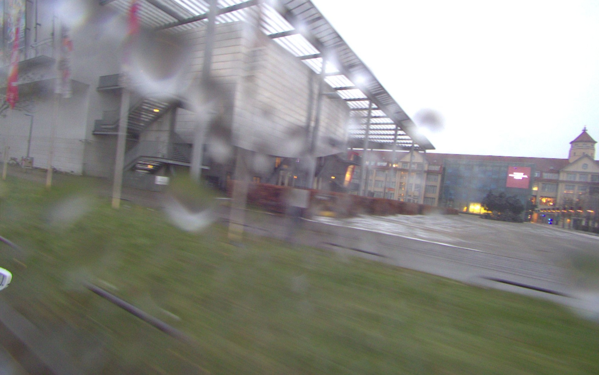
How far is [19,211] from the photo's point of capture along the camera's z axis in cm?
753

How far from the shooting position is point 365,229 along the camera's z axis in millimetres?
12666

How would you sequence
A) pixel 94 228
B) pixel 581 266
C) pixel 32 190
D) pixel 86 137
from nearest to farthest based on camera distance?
pixel 94 228
pixel 581 266
pixel 32 190
pixel 86 137

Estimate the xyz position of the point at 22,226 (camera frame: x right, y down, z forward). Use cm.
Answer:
(-540, 56, 597)

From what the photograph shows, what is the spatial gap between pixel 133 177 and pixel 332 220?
16485 mm

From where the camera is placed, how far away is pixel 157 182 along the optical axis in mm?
20058

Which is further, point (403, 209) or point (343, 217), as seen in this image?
point (403, 209)

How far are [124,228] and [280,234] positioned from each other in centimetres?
419

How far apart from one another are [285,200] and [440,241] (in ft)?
22.1

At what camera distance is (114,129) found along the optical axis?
24.8 m

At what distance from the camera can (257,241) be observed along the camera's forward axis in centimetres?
751

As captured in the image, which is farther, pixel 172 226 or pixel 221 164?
pixel 221 164

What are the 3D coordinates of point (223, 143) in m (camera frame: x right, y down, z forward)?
(-6.42, -4.12, 25.40)

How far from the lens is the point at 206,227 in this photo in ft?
28.4

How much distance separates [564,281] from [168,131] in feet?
76.1

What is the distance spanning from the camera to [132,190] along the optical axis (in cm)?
1984

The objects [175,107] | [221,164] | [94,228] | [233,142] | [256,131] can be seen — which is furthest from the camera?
[221,164]

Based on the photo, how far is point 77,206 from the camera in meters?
9.71

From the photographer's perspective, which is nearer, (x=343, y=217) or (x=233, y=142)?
(x=343, y=217)

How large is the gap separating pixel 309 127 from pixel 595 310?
598cm

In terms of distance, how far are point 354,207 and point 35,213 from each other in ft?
49.1

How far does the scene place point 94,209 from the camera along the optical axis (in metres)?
9.42

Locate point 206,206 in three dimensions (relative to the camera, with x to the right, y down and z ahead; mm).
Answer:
(-4619, 497, 15045)
